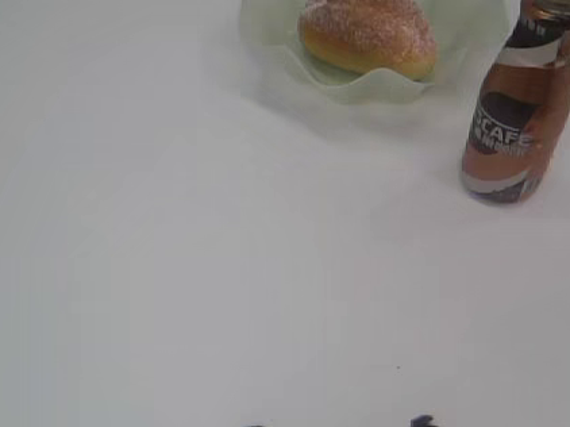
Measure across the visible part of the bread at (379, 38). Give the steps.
Physical span ~ 10.1 cm
Opposite edges: (300, 38), (432, 38)
Apparent span = 432 - 300 = 132 px
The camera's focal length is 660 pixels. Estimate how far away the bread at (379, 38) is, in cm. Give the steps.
Distance from the camera = focal length * physical span / apparent span = 660 * 10.1 / 132 = 50.5 cm
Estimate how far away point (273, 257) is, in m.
0.43
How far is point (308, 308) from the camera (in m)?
0.41
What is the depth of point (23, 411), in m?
0.37
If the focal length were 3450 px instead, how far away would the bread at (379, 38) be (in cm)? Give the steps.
Distance from the camera = focal length * physical span / apparent span = 3450 * 10.1 / 132 = 264.0 cm
